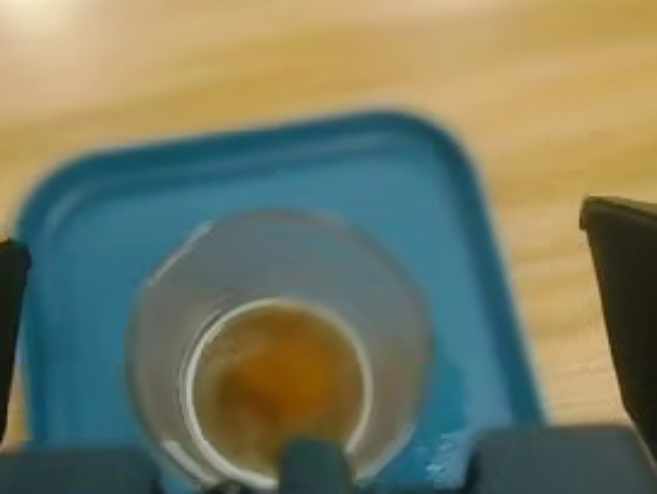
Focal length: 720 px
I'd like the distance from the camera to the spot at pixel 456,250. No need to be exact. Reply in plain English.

Around 11 in.

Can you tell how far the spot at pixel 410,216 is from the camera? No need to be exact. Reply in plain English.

The spot at pixel 410,216 sits about 11 in away.

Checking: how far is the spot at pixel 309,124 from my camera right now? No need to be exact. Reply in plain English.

Close to 11 in.

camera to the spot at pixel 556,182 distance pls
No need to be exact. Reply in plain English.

Looks like 11 in.

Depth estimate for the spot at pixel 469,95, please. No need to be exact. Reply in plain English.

12 in from the camera.

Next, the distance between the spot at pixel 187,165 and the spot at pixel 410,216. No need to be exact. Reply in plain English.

roughly 3 in

